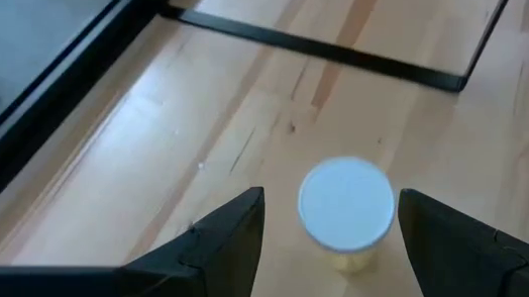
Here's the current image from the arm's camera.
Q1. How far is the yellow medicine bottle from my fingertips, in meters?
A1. The fingertips are 0.023 m from the yellow medicine bottle.

